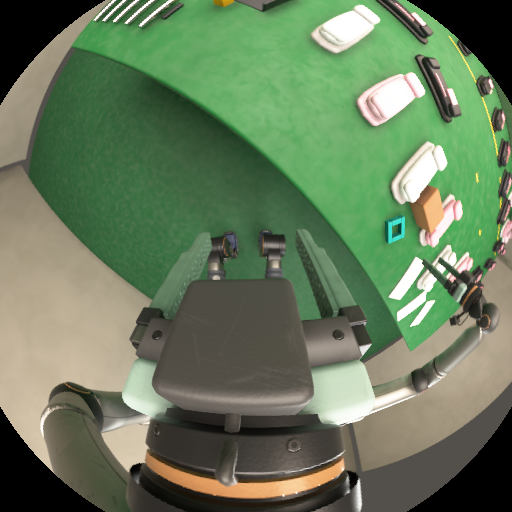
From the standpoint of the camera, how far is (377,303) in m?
1.706

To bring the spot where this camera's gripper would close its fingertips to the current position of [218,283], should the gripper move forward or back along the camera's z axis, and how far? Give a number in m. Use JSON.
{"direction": "back", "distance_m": 0.118}

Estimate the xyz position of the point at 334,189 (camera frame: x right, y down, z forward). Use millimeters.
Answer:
(210, -178, 424)

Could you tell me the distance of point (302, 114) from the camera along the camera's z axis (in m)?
0.327

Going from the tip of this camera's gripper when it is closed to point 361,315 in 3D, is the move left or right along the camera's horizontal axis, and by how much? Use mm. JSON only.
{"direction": "right", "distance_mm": 52}

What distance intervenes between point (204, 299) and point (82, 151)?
188.6 cm

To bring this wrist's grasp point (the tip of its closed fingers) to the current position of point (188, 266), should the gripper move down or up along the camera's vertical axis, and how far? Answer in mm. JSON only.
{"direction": "down", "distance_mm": 24}

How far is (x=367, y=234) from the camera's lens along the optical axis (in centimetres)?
49.1

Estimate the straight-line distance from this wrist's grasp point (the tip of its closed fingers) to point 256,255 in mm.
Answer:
1188

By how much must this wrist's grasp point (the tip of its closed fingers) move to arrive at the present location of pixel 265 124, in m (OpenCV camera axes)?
(0.025, -0.294, 0.176)

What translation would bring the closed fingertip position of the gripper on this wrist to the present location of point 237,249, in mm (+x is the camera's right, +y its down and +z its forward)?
(-132, -31, 1135)

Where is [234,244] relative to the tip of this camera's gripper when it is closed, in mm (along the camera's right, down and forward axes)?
(-145, -63, 1058)

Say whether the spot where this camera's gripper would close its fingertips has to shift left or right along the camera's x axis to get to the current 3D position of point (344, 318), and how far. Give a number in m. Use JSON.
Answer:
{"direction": "right", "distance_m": 0.037}

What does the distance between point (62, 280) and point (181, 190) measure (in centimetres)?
136.8

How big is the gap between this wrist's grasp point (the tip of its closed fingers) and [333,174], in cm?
36.9

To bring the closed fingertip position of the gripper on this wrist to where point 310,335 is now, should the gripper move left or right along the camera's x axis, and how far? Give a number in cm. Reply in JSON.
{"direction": "right", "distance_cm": 2.2}

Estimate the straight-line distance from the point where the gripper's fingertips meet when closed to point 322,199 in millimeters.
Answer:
353

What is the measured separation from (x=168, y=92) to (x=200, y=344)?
4.621ft

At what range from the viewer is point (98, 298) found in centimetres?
112.8

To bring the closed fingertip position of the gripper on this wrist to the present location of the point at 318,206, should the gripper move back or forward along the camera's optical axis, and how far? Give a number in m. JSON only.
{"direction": "forward", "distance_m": 0.282}
